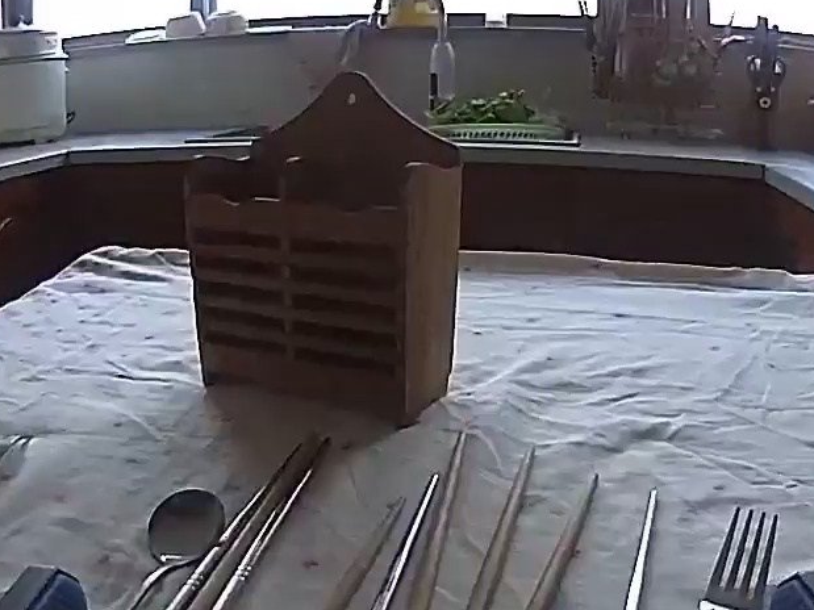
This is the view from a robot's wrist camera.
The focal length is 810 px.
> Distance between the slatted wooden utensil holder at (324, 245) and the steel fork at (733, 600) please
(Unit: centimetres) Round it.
They're about 26 centimetres apart.
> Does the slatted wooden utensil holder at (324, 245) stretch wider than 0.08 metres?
yep
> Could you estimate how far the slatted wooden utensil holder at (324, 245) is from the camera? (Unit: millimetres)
Roughly 420 millimetres.
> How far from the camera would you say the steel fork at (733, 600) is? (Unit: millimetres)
It's 276 millimetres away.
